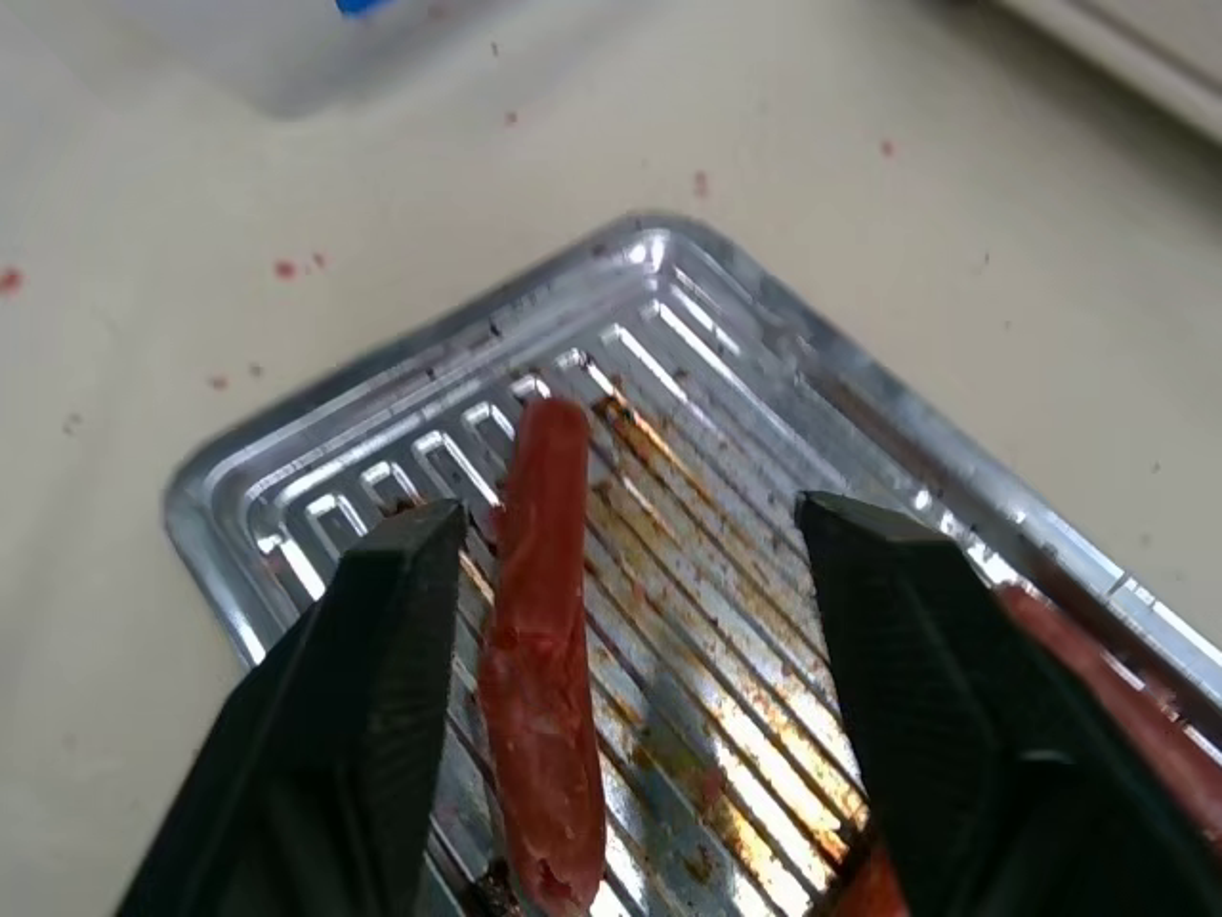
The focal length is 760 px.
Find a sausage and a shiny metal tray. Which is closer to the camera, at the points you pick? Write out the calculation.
Sausage: at (531, 677), depth ≈ 12.6 cm
Shiny metal tray: at (732, 402), depth ≈ 17.5 cm
Compare the depths: 12.6 < 17.5
Closer to the camera: sausage
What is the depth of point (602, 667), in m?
0.14
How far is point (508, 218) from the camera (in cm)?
21.4
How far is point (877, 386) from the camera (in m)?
0.17
